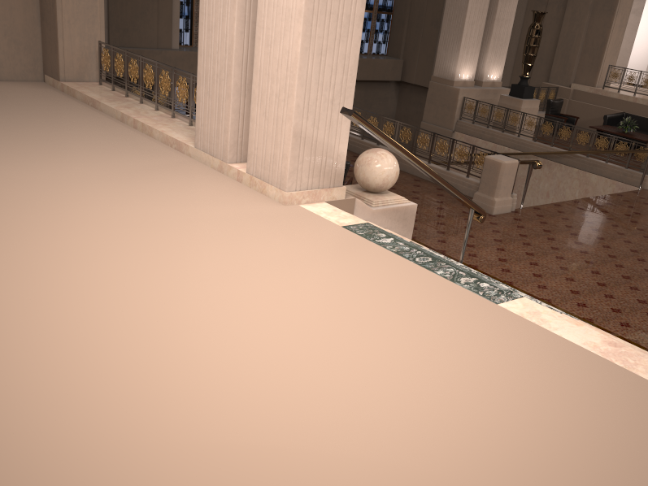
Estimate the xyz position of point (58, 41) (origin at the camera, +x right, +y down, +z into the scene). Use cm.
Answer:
(-384, -289, 1079)

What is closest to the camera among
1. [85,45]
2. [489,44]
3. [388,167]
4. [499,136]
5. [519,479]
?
[519,479]

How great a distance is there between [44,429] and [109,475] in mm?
462

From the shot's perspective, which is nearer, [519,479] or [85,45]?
[519,479]

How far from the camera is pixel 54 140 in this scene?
819cm

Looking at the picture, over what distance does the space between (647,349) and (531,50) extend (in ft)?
35.9

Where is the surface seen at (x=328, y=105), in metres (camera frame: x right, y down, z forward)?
(0.05, -1.27, 6.84)

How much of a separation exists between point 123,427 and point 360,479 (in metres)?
1.14

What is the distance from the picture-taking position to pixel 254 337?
14.1ft

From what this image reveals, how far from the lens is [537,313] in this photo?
5.14 metres

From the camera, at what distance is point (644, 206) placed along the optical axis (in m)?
12.7

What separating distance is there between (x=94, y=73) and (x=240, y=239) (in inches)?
258

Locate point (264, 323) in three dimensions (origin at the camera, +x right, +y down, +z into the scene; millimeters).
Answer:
(-374, 504, 4487)

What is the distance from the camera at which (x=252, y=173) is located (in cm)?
728

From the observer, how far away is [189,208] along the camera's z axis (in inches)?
255

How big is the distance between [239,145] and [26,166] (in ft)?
6.87

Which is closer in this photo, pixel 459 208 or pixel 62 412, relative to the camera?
pixel 62 412

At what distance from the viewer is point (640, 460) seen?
11.5 ft

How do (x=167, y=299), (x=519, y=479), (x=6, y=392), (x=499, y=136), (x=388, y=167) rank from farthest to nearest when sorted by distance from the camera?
(x=499, y=136)
(x=388, y=167)
(x=167, y=299)
(x=6, y=392)
(x=519, y=479)

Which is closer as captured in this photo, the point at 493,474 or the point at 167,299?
the point at 493,474

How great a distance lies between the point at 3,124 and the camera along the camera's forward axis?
8.59 m

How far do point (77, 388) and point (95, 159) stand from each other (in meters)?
4.52

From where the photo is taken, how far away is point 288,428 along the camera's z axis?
343 cm
